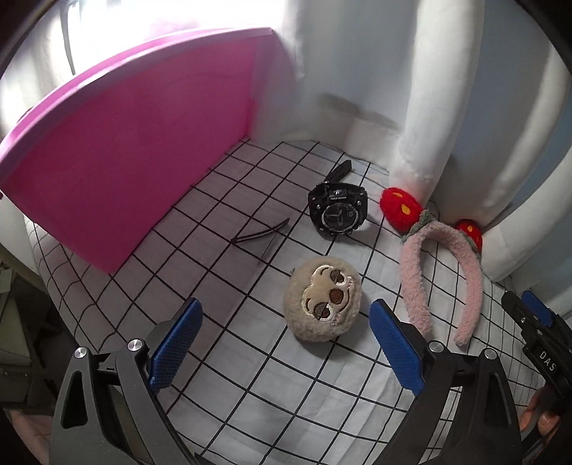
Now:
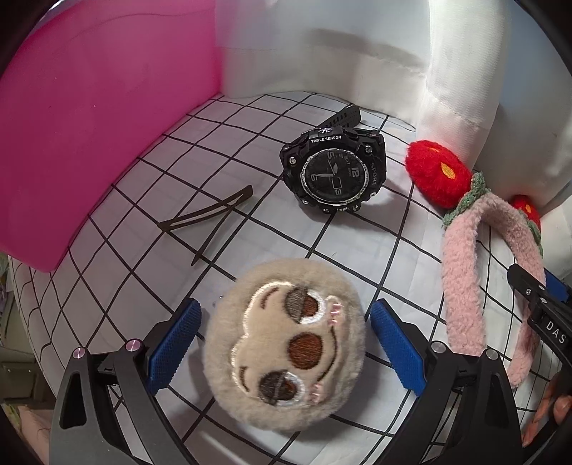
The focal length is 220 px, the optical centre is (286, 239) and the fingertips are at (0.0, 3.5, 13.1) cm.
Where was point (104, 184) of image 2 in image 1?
[164, 204]
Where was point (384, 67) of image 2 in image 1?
[371, 128]
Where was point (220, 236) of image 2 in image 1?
[272, 248]
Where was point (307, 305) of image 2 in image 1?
[339, 277]
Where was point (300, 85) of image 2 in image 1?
[308, 135]
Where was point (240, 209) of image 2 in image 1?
[281, 232]
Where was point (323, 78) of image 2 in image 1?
[326, 131]
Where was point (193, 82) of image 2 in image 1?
[232, 128]
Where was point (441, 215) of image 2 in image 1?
[400, 236]
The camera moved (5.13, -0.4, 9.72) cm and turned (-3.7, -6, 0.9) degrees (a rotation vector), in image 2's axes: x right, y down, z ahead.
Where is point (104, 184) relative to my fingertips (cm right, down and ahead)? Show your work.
In image 1: (164, 204)
Lens distortion: too large to triangulate
Depth by eye ≈ 15.0 cm
Right of the camera ≈ -17.1 cm
Down from the camera ≈ -5.2 cm
Offset = (right, down, depth) - fingertips = (-17.1, -5.2, 15.0) - (0.0, 3.5, 13.1) = (-17.1, -8.7, 1.9) cm
Between the fingers? no
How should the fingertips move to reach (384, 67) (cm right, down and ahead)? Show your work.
In image 1: (371, 128)
Lens distortion: too large to triangulate
Depth by eye ≈ 16.5 cm
Right of the camera ≈ 10.6 cm
Down from the camera ≈ -18.7 cm
Offset = (right, down, depth) - fingertips = (10.6, -18.7, 16.5) - (0.0, 3.5, 13.1) = (10.6, -22.2, 3.4) cm
Between the fingers? no
